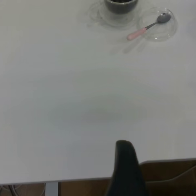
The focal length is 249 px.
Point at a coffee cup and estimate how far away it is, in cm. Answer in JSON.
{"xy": [120, 6], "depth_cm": 52.9}
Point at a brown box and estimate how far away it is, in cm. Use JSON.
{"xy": [179, 176], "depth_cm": 115.1}
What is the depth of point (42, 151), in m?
0.478
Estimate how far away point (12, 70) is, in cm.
56.2
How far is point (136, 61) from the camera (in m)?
0.546
